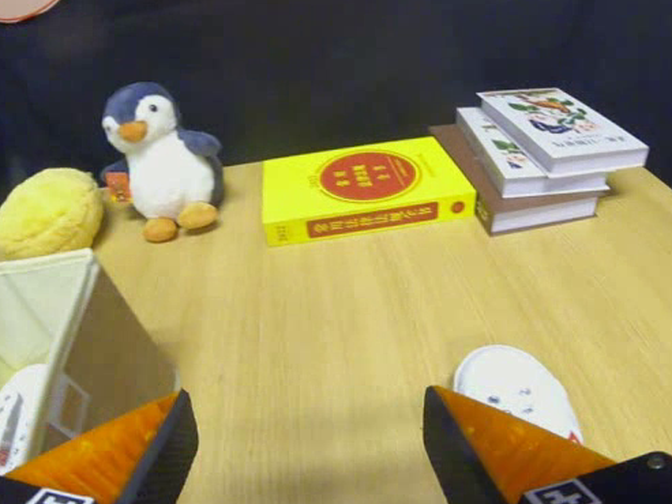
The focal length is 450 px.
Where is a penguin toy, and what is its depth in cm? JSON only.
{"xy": [161, 161], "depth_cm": 55.4}
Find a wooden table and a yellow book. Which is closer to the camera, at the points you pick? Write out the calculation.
Wooden table: pixel (359, 324), depth ≈ 40.8 cm
Yellow book: pixel (365, 190), depth ≈ 54.4 cm
Compare the depths: 40.8 < 54.4
Closer: wooden table
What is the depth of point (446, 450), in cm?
11.0
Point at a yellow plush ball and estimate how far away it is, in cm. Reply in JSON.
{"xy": [49, 213], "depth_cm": 52.3}
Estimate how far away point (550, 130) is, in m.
0.502
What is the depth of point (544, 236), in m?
0.472
